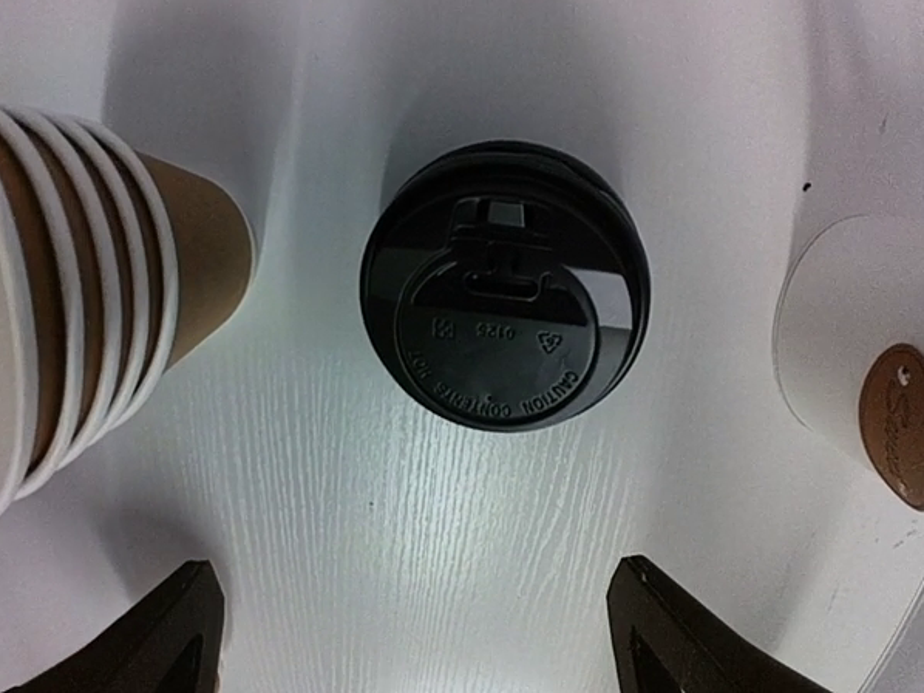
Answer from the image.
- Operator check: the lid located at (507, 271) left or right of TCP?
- Right
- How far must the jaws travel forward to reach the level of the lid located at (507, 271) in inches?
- Approximately 2.9 inches
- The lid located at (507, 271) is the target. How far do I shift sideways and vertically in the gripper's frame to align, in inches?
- 1.0 inches to the right and 1.5 inches up
